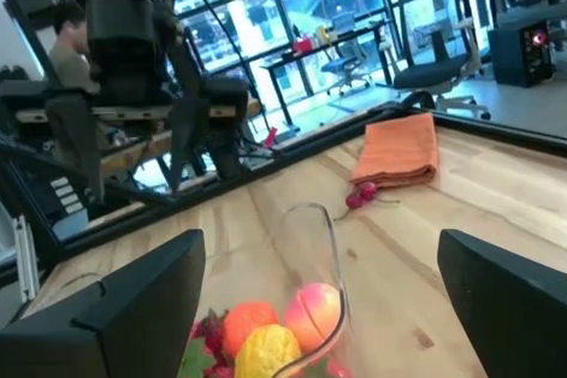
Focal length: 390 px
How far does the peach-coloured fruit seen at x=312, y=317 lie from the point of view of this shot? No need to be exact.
12 inches

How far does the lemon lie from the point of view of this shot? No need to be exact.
11 inches

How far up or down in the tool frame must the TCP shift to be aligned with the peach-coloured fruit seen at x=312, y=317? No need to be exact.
6 inches down

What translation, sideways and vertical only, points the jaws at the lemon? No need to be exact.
1 inch to the left, 6 inches down

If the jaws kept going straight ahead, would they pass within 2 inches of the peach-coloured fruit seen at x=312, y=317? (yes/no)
no

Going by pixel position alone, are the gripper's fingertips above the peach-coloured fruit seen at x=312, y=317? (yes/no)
yes

